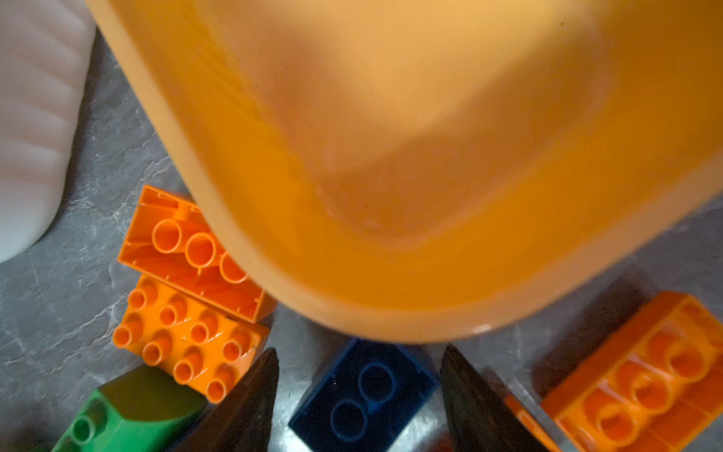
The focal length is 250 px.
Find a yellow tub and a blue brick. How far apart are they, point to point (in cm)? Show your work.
Yellow tub: pixel (601, 123), depth ≈ 9.5 cm
Blue brick: pixel (355, 410), depth ≈ 9.7 cm
Gap in the image plane ≈ 13.8 cm
Depth gap = 9.7 - 9.5 = 0.2 cm
Straight-line distance = sqrt(gap in the image plane^2 + depth gap^2) = sqrt(13.8^2 + 0.2^2) = 13.8 cm
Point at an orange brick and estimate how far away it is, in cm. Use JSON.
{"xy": [204, 345], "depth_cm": 11.2}
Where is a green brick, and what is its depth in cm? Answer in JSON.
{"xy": [139, 410], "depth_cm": 10.1}
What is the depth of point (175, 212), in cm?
10.8
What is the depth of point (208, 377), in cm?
11.0
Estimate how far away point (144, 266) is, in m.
0.103
